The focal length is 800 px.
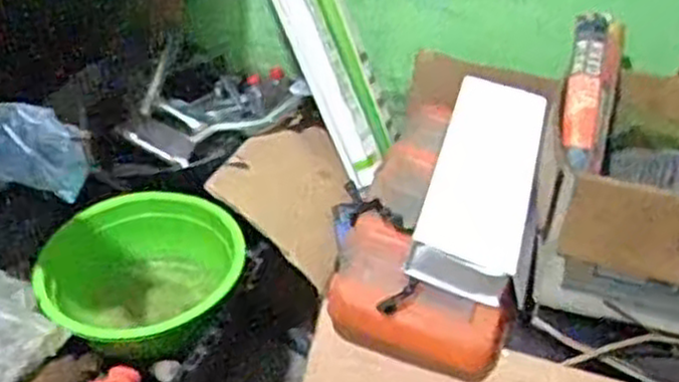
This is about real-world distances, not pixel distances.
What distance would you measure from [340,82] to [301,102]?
7.7 cm

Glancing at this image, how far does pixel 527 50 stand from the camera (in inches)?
42.08

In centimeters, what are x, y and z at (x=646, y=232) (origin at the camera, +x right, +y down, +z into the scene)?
(31.7, 4.3, 82.6)

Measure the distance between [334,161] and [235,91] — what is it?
18.6 cm

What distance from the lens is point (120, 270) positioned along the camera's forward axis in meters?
0.931

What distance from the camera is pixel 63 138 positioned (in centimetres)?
74.1

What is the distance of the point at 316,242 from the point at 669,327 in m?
0.413

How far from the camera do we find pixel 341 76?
3.470 ft

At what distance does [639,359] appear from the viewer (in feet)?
2.987

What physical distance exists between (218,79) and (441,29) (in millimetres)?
327

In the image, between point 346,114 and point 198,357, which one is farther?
point 346,114

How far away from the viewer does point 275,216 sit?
0.956 metres

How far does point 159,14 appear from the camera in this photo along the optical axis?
1048 millimetres

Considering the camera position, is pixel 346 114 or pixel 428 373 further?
pixel 346 114

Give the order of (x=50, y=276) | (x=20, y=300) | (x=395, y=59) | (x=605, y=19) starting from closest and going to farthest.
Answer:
(x=20, y=300)
(x=50, y=276)
(x=605, y=19)
(x=395, y=59)

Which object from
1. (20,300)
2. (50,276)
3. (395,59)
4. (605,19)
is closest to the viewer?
(20,300)

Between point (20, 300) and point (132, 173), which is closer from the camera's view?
point (20, 300)

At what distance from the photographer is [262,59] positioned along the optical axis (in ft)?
3.942

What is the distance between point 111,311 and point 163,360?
15.3 centimetres

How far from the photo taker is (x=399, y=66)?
1.176m

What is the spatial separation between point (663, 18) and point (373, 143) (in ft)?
1.561

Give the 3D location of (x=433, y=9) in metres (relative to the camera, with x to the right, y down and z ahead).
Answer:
(0.132, -0.255, 1.123)

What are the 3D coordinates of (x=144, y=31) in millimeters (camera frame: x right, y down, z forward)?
(-250, -204, 1015)
